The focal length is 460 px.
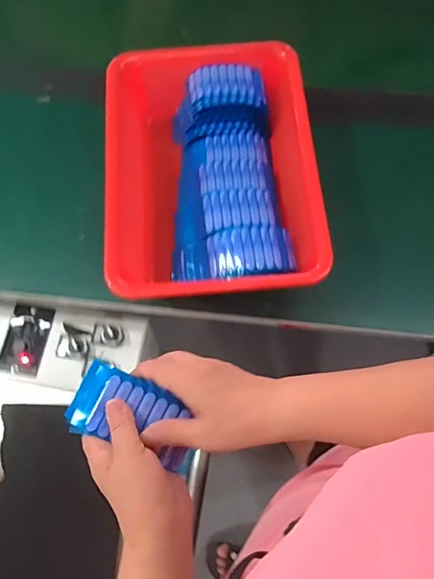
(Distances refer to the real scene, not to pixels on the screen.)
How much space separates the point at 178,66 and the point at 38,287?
1.231 feet

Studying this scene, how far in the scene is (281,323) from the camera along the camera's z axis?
0.606 meters

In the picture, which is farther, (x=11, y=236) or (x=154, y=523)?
(x=11, y=236)

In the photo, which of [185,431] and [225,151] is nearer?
[185,431]

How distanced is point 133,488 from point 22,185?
0.506 meters

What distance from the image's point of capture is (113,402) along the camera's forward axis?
1.313ft

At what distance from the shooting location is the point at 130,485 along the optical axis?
0.352 metres

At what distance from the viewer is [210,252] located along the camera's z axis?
55.7 centimetres

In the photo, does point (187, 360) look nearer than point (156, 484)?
No

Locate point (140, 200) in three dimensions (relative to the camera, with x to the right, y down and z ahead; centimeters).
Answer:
(-10.3, -12.0, 61.7)

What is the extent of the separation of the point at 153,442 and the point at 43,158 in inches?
19.72

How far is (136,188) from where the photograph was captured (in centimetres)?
61.6

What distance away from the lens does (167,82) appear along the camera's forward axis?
67.1cm

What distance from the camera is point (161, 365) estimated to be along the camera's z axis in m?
0.411

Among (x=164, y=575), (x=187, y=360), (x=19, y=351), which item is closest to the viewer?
(x=164, y=575)

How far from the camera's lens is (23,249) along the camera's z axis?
0.648m

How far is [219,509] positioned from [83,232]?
884 millimetres

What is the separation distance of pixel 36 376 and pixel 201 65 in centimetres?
50.5

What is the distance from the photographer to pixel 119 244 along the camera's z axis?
1.774 feet

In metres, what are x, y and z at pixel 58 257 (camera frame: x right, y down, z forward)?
(-0.223, -0.045, 0.643)

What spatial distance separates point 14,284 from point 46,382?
14.4cm

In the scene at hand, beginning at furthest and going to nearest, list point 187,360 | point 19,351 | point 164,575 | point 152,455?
point 19,351
point 187,360
point 152,455
point 164,575

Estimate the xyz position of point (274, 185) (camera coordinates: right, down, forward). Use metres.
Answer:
(0.082, -0.147, 0.646)
